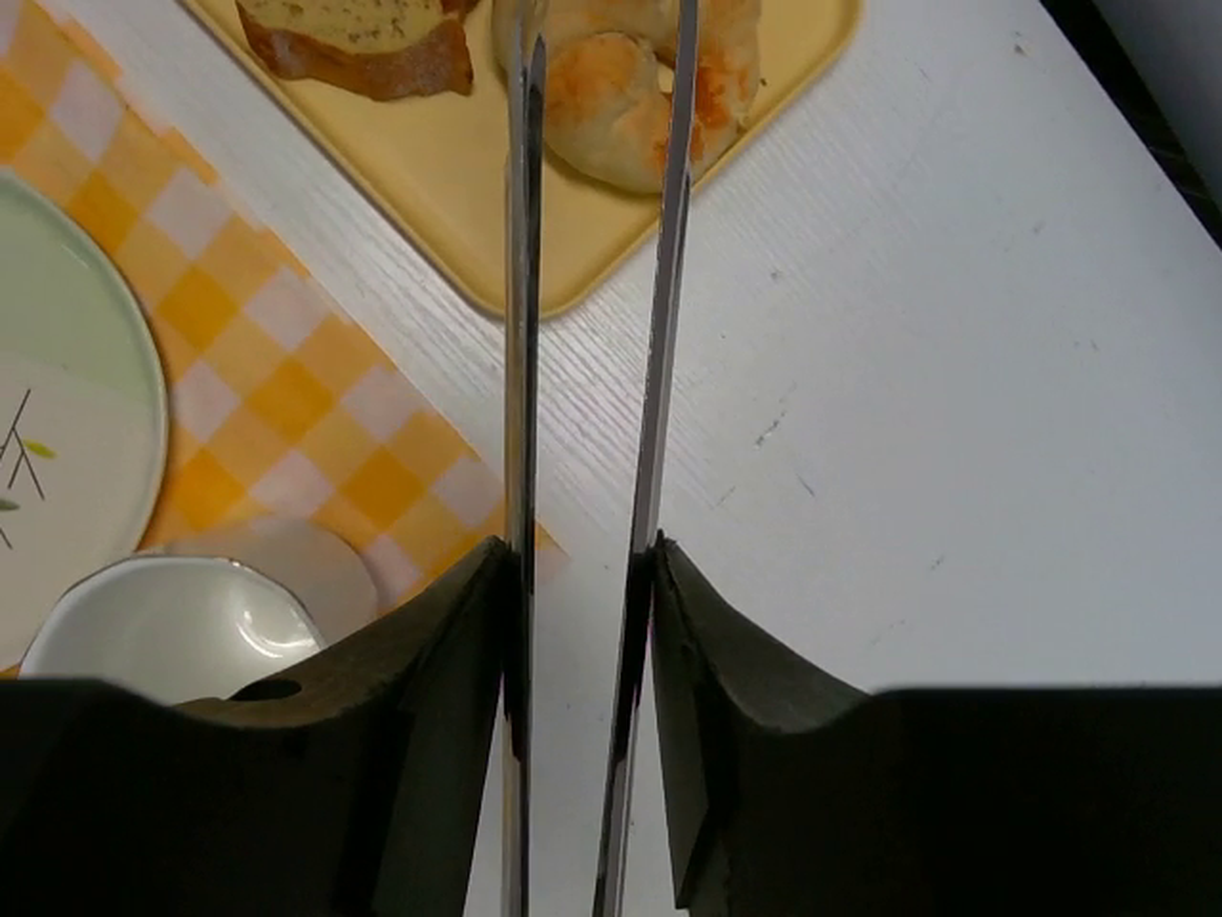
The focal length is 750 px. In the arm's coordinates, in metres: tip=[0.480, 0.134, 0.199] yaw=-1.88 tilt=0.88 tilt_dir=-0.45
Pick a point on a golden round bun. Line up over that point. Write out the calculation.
Golden round bun: pixel (596, 106)
Where the gripper would land: (533, 499)
Gap right in the image ≈ 0.021 m
Gap up in the image ≈ 0.148 m
Image right, in the arm's axes = (cos(yaw), sin(yaw)) = (cos(-1.88), sin(-1.88)) = (-0.304, -0.953)
Image up, in the arm's axes = (-sin(yaw), cos(yaw)) = (0.953, -0.304)
Move = gap right · image right + gap up · image up = 0.021 · (-0.304, -0.953) + 0.148 · (0.953, -0.304) = (0.135, -0.065) m
New position = tip + move = (0.480, 0.134) + (0.135, -0.065) = (0.615, 0.069) m
Distance to move = √(0.135² + (-0.065)²) = 0.150 m
Already lined up (within 0.02 m)? 0.150 ≥ 0.02, so no
